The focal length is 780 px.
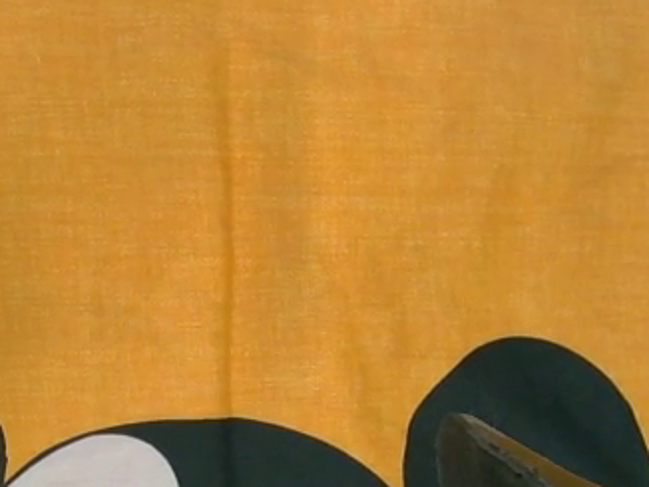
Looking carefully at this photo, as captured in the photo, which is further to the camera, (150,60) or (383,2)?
(383,2)

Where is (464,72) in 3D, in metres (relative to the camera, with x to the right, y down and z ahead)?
(0.060, -0.074, 0.366)

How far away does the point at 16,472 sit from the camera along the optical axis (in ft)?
1.008

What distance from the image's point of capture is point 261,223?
1.107 feet

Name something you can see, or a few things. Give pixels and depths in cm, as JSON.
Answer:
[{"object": "placemat", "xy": [204, 138], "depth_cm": 33.0}]

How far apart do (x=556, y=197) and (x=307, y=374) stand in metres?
0.142

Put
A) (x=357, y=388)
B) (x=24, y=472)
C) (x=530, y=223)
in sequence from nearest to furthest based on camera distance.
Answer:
(x=24, y=472) → (x=357, y=388) → (x=530, y=223)

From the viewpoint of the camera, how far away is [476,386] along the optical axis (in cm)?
36.8

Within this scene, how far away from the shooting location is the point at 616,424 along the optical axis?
390 mm

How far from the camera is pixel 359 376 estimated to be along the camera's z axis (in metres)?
0.350

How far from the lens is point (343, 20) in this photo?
35.0 centimetres

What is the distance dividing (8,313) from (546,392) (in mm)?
249

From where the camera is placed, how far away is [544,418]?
1.242ft

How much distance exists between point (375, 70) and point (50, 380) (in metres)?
0.193

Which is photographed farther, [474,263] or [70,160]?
[474,263]

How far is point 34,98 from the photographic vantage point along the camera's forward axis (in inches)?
12.24

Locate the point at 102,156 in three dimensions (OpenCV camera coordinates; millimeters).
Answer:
(-92, -36, 318)

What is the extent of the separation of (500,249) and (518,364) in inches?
2.16
